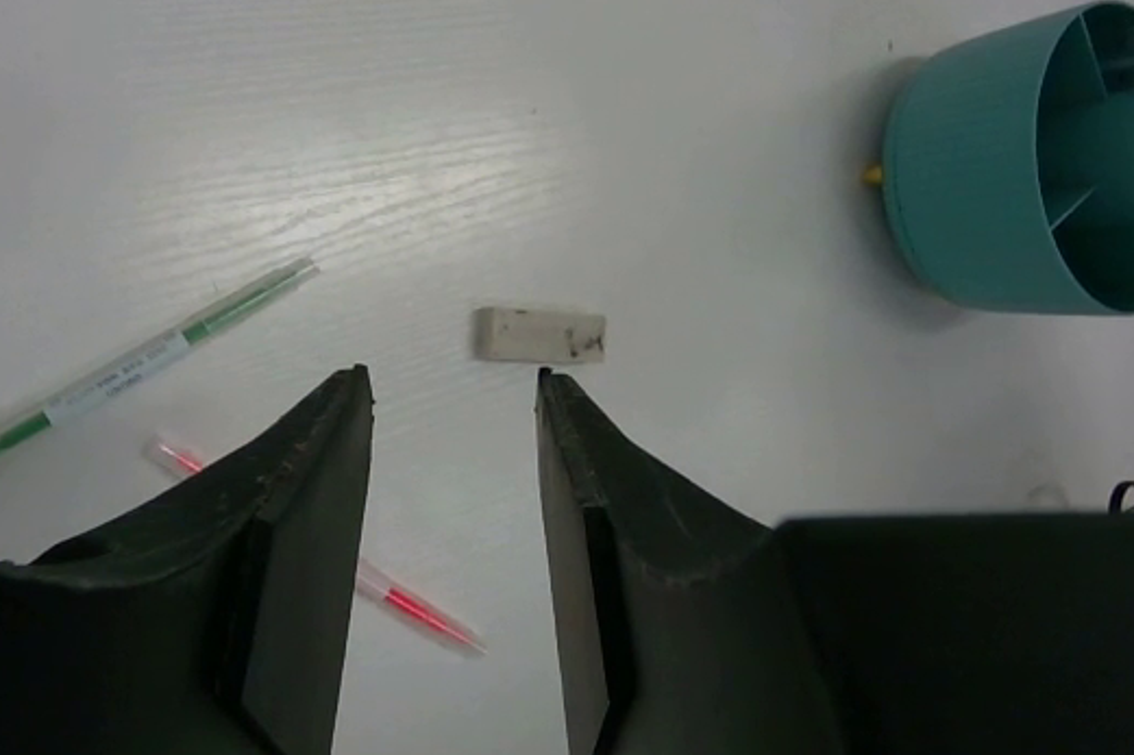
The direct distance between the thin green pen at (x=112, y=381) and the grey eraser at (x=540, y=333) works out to 0.16 meters.
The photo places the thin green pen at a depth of 0.28 meters.
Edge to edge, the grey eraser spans 0.02 meters.
